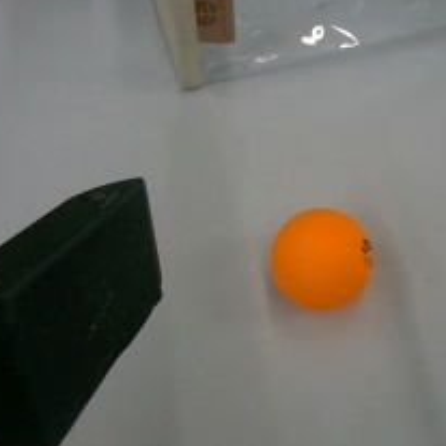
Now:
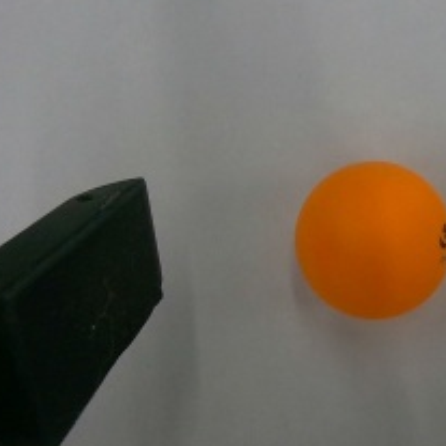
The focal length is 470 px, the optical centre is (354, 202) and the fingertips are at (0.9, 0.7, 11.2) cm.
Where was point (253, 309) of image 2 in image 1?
[237, 326]
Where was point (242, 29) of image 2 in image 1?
[223, 142]
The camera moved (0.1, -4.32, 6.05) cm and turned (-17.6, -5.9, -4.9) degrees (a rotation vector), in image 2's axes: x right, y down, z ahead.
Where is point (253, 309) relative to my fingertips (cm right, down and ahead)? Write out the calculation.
Match in image 1: (237, 326)
Lens distortion: small
Corrected for the turn = (237, 326) rotated by (17.6, 5.9, 4.9) degrees = (287, 170)
Shift in y = 170 - 309 = -139 px
Pixels from centre = 170 - 202 = -32 px
Depth = (focal length · move down - pixels from centre · move ahead) / shift = (470 · (-4.32) - (-32) · 6.05) / (-139) = (-2030.4 - (-193.6)) / (-139) = -1836.8 / (-139) = 13.2 cm
Right of the camera = (x - centre x) · depth / focal length = (253 - 354) · 13.2 / 470 = -2.8 cm
Down from the camera = (y - centre y) · depth / focal length = (309 - 202) · 13.2 / 470 = 3.0 cm
Offset = (right, down, depth) - fingertips = (-2.8, 3.0, 13.2) - (0.9, 0.7, 11.2) = (-3.7, 2.3, 2.0) cm
Between the fingers? no
